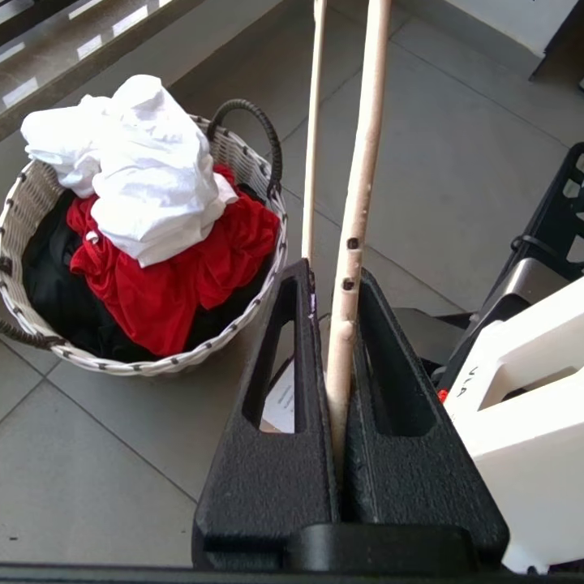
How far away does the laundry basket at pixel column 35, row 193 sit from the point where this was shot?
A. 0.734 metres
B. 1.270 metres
A. 0.734 metres
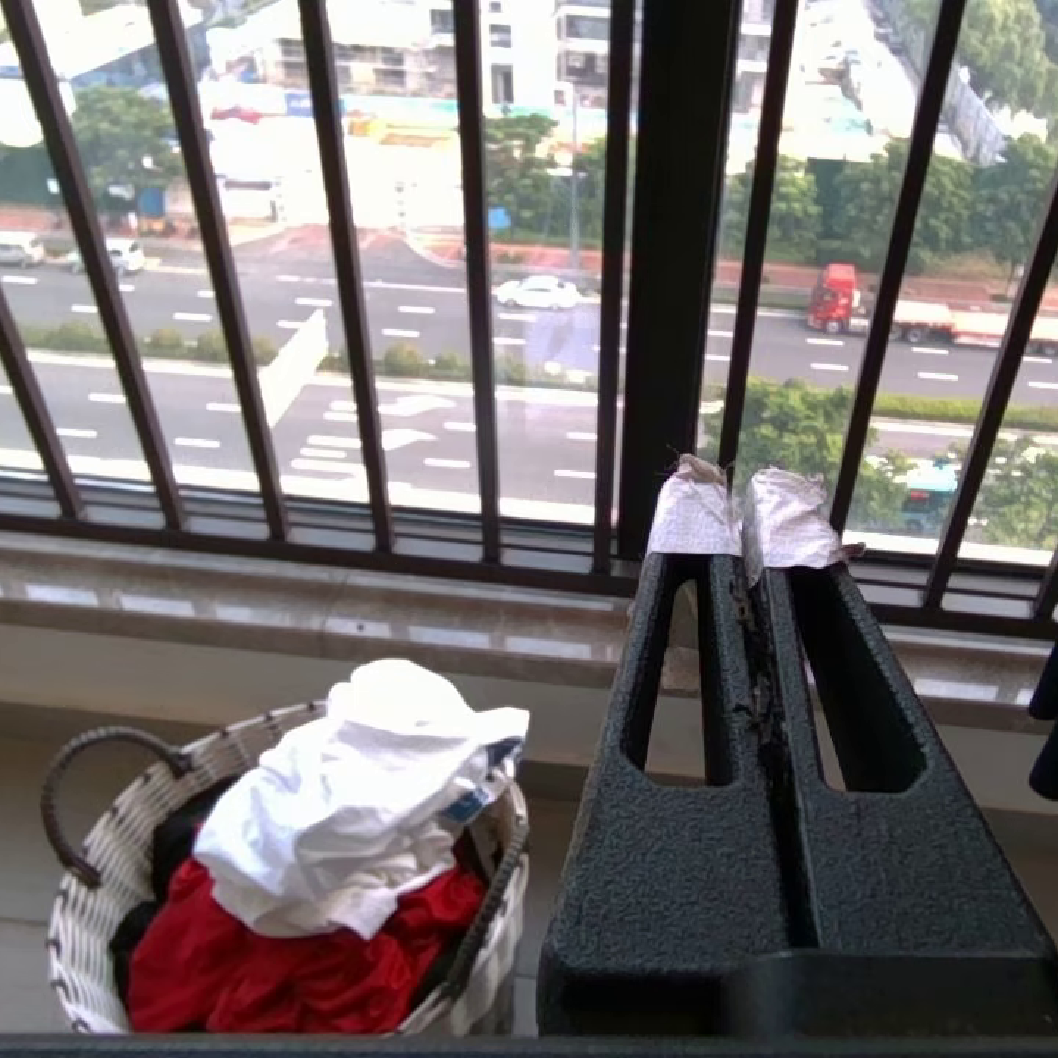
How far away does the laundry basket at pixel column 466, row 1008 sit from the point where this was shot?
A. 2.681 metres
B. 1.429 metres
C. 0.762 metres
C. 0.762 metres
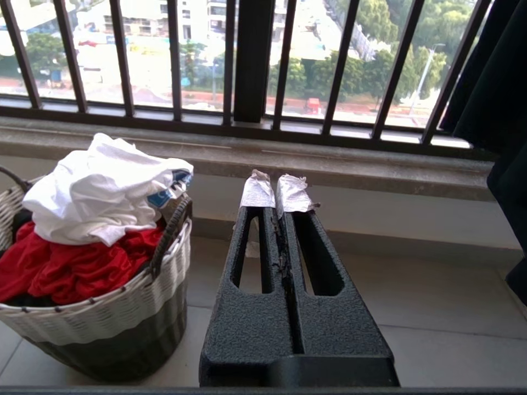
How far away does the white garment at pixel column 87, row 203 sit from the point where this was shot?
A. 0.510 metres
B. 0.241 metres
A. 0.510 metres
